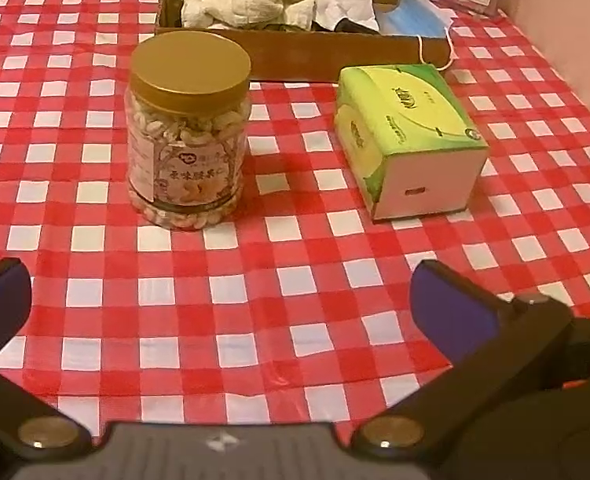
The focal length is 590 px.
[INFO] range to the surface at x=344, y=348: 42.3 cm.
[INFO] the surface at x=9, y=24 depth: 65.8 cm.
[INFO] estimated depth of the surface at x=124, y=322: 41.4 cm.
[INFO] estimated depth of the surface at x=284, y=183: 53.2 cm.
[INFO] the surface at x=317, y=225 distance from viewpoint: 50.3 cm.
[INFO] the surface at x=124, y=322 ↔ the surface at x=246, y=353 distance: 9.1 cm.
